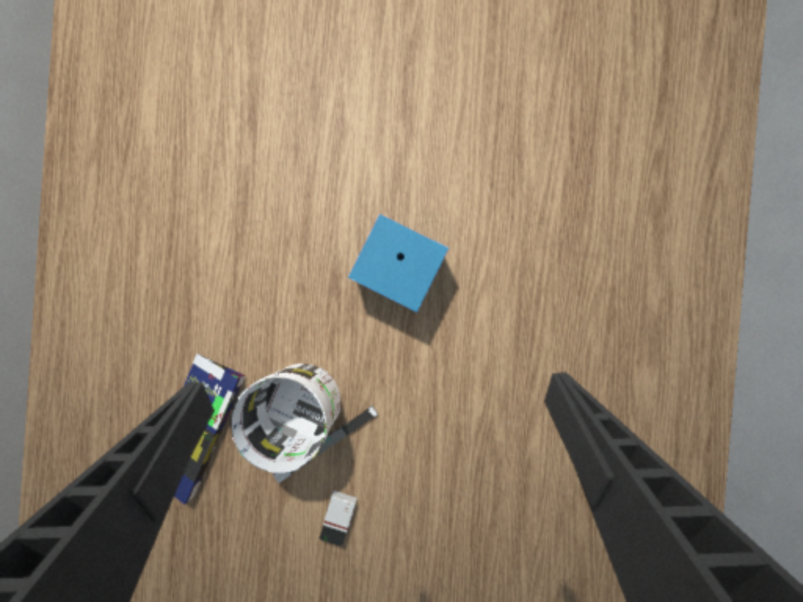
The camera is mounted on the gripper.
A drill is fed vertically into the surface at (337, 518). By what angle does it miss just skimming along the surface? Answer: 90°
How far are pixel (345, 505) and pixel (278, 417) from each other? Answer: 121 mm
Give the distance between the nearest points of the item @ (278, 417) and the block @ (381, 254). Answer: 105 mm
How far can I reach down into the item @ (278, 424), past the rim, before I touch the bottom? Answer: 70 mm
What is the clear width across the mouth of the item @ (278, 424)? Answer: 86 mm
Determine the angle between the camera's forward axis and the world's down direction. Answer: 2°
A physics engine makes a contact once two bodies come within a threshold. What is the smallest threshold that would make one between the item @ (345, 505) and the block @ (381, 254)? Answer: 221 mm
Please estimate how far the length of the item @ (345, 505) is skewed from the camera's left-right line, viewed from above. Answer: 73°
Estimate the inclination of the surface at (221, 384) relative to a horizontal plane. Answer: 16°
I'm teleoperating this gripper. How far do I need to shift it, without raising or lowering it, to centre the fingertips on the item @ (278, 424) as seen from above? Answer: 142 mm
